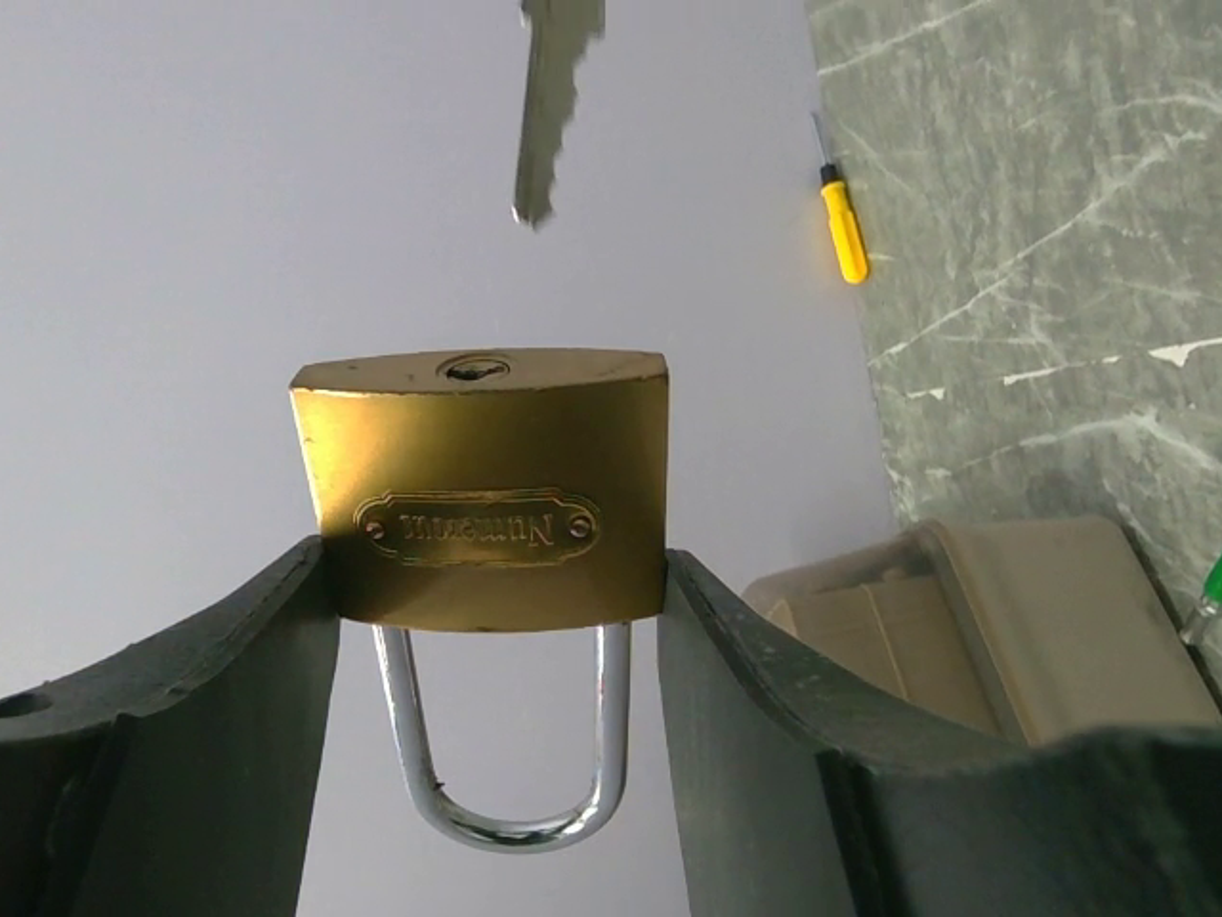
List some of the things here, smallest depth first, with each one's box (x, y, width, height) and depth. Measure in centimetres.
1. beige plastic box: [743, 518, 479, 227], 39.8 cm
2. yellow screwdriver: [811, 115, 58, 170], 65.1 cm

